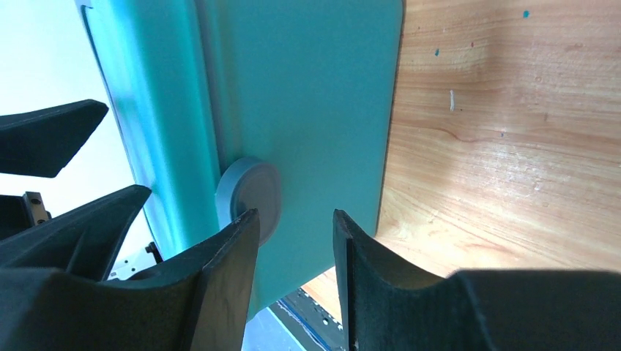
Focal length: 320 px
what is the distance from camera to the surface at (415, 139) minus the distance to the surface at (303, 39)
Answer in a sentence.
That's about 0.060 metres.
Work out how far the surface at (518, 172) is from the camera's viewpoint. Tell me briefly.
0.163 metres.
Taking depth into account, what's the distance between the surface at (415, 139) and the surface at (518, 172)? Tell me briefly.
About 0.065 metres apart.
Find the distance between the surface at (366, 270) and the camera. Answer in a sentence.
It's about 0.077 metres away.
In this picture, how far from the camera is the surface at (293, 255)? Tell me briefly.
0.205 metres or so.
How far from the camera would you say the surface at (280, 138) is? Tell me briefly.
Around 0.162 metres.
